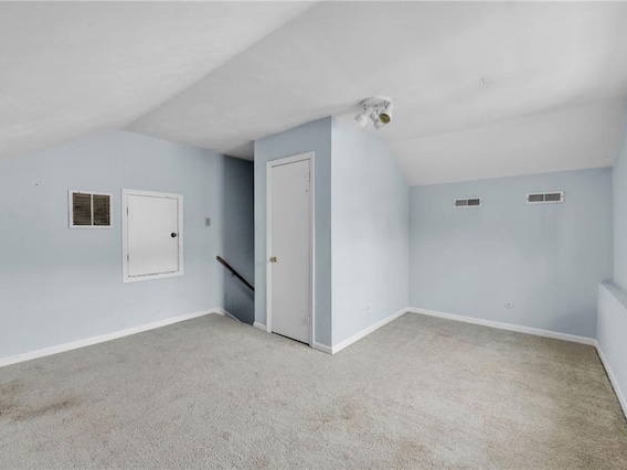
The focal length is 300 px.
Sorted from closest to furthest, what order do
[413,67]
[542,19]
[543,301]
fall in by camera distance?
1. [542,19]
2. [413,67]
3. [543,301]

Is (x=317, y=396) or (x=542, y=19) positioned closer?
(x=542, y=19)

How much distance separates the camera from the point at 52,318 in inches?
119

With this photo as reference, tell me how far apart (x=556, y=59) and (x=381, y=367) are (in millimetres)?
2766

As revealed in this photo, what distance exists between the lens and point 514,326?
13.1ft

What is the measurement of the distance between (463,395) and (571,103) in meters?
2.79

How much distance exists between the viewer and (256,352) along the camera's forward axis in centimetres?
314

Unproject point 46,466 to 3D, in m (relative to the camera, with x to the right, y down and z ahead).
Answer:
(-1.47, 1.27, 1.59)

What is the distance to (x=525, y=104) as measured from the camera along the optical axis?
2.88 m

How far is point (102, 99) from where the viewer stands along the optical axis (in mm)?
2153

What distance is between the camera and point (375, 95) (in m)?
2.65

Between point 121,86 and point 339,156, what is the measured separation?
2051 mm

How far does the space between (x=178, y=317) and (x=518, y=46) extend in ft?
14.7

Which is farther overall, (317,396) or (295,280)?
(295,280)

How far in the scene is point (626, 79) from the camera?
2.43 meters

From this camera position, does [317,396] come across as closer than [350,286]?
Yes

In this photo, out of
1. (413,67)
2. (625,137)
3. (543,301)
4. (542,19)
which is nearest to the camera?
(542,19)

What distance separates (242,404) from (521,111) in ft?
12.1

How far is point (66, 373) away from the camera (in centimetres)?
260

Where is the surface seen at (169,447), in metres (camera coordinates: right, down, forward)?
(-0.86, 1.26, 1.75)

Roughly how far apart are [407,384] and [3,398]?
3185mm

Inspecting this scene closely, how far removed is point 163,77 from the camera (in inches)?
83.7

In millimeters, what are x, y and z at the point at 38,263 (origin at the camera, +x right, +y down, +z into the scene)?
(-2795, 285, 2927)
